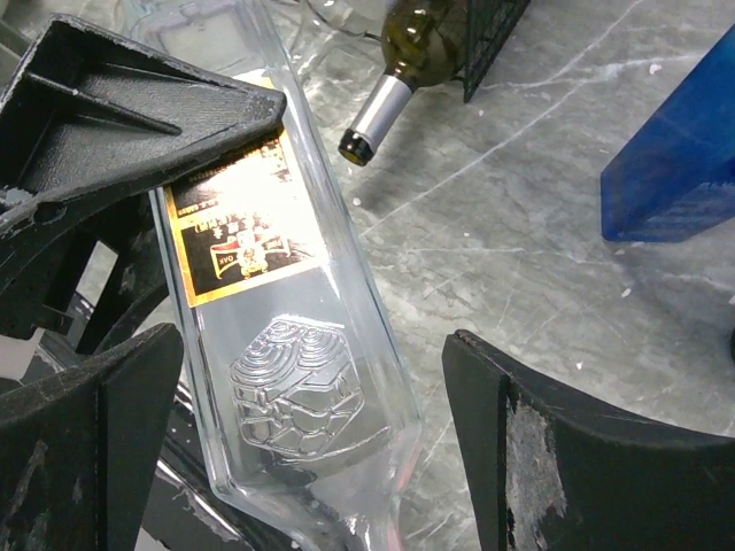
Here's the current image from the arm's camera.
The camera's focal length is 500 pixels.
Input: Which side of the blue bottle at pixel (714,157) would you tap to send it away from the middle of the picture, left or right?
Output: left
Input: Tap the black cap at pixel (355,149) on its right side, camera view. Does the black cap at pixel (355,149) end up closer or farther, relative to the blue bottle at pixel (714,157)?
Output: farther
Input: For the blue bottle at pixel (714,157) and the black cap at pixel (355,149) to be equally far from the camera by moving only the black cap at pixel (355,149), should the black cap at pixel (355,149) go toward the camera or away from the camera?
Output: toward the camera
